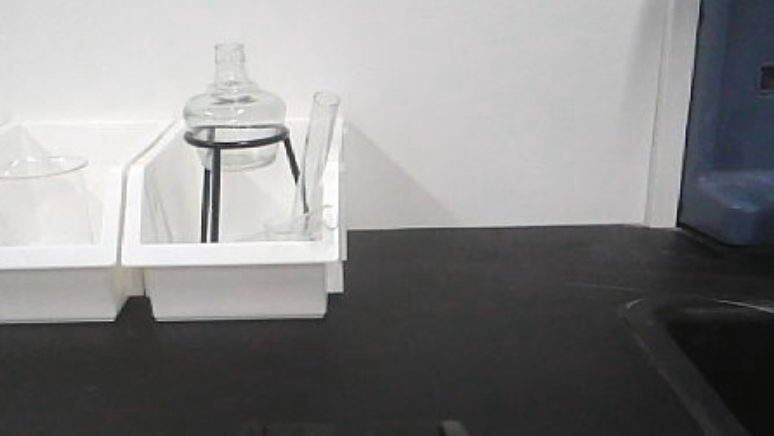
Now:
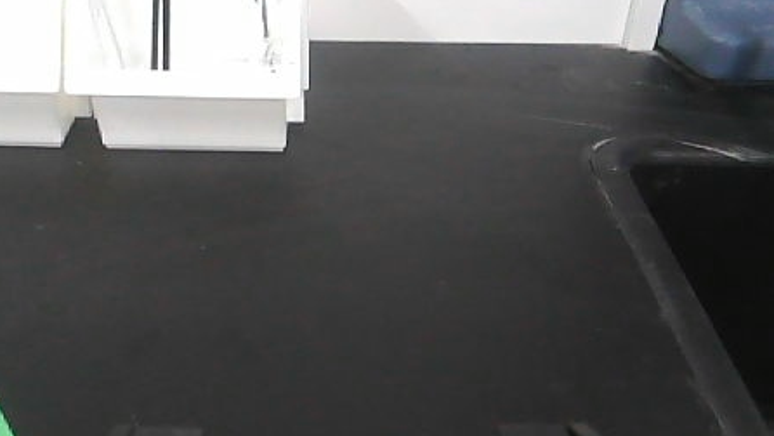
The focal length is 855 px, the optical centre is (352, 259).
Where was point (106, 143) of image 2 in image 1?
[157, 316]
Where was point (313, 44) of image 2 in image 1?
[351, 231]
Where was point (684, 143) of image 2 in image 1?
[716, 300]
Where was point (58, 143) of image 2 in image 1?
[111, 317]
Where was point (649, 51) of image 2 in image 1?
[672, 227]
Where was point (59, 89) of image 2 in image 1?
[116, 263]
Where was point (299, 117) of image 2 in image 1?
[338, 288]
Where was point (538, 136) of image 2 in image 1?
[571, 298]
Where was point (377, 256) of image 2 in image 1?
[419, 403]
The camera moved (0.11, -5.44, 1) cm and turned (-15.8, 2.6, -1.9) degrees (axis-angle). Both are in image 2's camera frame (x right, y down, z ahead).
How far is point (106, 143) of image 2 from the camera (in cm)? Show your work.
Same point in image 1: (157, 316)
Lens distortion: small
With the camera's turn undone = (157, 316) rotated by (15.8, -2.6, 1.9) degrees = (113, 69)
Parallax in y = 69 - 143 = -74 px
Pixels from centre = 69 - 259 = -190 px
Depth = (focal length * move down - pixels from centre * move ahead) / parallax = (855 * (-5.44) - (-190) * 1) / (-74) = (-4651.2 - (-190)) / (-74) = -4461.2 / (-74) = 60.3 cm
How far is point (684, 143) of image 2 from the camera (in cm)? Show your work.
Same point in image 1: (716, 300)
Lens distortion: small
With the camera's turn undone = (716, 300) rotated by (15.8, -2.6, 1.9) degrees = (681, 74)
Parallax in y = 74 - 143 = -69 px
Pixels from centre = 74 - 259 = -185 px
Depth = (focal length * move down - pixels from centre * move ahead) / parallax = (855 * (-5.44) - (-185) * 1) / (-69) = (-4651.2 - (-185)) / (-69) = -4466.2 / (-69) = 64.7 cm
